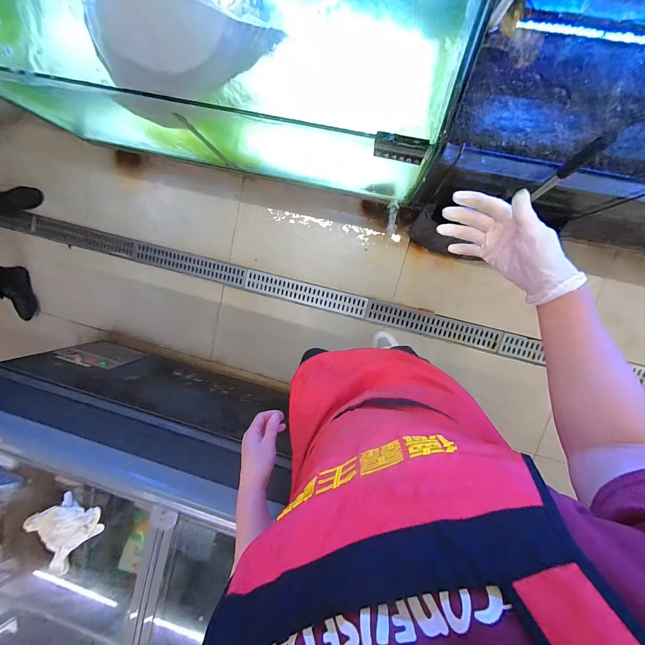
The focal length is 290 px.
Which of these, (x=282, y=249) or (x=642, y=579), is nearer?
(x=642, y=579)

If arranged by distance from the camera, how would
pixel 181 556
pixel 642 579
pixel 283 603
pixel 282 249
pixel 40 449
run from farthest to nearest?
1. pixel 282 249
2. pixel 40 449
3. pixel 181 556
4. pixel 283 603
5. pixel 642 579

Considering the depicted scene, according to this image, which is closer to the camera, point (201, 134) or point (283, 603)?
point (283, 603)

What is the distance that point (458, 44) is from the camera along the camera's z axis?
651mm

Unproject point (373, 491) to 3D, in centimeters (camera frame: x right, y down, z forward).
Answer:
(4.3, 14.1, 24.5)

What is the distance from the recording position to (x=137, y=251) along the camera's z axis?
1.441 m

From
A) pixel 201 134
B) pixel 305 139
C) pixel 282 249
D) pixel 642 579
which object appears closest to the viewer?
pixel 642 579

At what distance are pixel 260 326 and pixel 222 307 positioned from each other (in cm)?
21.1

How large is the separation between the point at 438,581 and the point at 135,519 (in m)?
1.144

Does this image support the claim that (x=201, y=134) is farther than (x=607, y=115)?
Yes

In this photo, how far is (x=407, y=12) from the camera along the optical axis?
0.645 meters

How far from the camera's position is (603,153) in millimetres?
724

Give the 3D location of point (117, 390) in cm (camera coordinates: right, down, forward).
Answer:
(-72.7, 24.0, 104.2)

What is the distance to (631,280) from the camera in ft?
3.897

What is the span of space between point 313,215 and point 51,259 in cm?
130.4

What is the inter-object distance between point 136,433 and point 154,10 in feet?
3.148

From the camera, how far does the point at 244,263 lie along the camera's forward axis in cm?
139.4

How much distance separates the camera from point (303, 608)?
20.0 cm

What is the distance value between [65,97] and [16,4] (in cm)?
22.2

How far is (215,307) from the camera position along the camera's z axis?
4.657 ft

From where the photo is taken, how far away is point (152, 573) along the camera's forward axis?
66.8 cm

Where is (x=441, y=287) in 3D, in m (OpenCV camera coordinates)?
(0.506, -0.148, 1.250)

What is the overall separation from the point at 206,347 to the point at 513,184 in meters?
1.331
